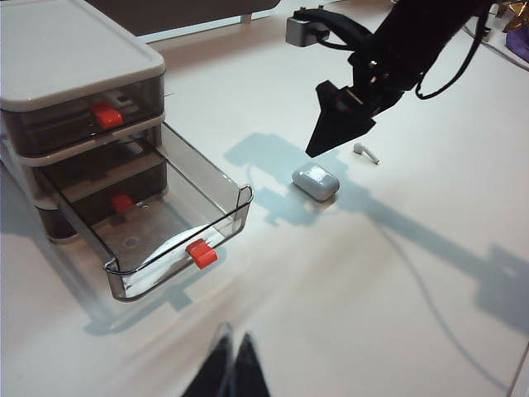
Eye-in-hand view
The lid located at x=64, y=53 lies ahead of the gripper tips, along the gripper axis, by 25.6 cm.
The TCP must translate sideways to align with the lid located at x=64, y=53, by 16.0 cm left.
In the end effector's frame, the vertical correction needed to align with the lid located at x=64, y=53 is 3.5 cm up.
